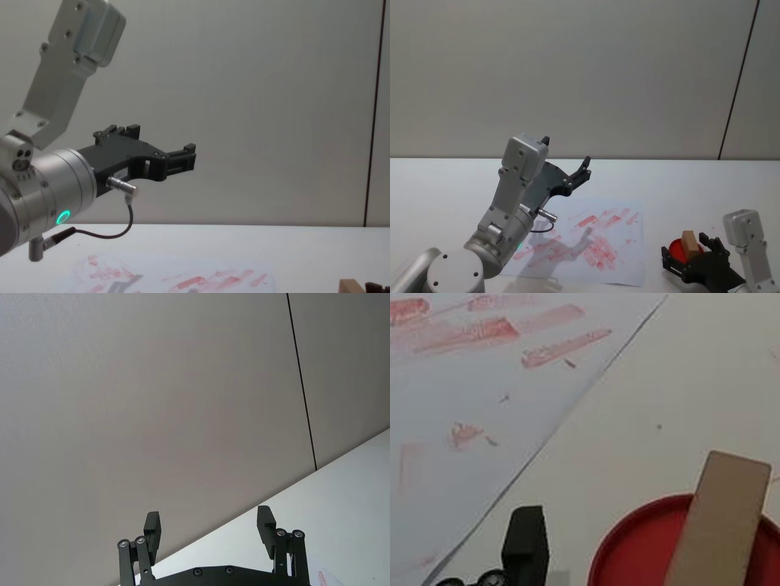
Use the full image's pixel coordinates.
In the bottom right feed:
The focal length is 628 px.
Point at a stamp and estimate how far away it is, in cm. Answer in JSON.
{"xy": [717, 540], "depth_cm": 14.5}
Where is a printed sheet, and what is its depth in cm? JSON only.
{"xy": [470, 452], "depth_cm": 22.2}
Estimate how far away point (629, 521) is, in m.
0.187
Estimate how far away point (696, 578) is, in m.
0.137
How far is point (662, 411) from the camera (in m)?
0.241
